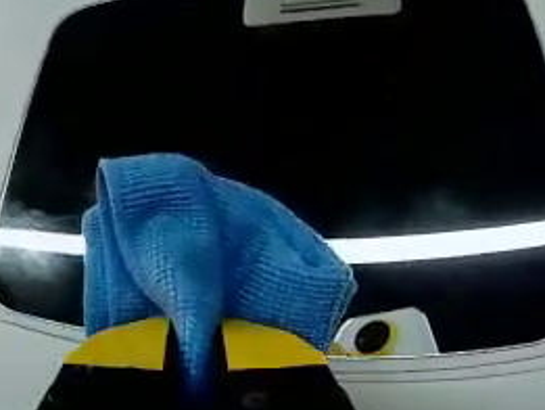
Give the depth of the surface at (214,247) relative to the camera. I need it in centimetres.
The depth is 11.0 cm.
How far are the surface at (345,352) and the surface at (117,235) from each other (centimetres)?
Around 7.6 cm, point to point.
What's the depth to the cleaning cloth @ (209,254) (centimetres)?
Approximately 10.9 cm.
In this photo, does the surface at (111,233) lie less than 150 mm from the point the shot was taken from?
yep
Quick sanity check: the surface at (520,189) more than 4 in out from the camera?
yep
